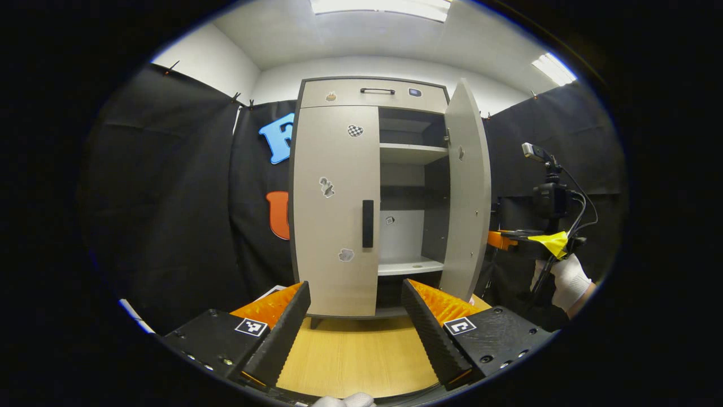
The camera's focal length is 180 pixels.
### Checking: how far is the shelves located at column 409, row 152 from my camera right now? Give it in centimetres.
I'd estimate 57.1cm.

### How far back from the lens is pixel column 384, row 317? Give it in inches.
It's 22.1in away.

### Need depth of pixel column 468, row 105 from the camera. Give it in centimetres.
Pixel column 468, row 105 sits about 30.7cm away.

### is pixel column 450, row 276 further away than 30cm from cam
Yep

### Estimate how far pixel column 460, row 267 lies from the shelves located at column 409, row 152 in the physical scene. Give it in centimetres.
About 43.7cm.

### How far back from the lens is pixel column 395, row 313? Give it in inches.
It's roughly 23.1in from the lens.

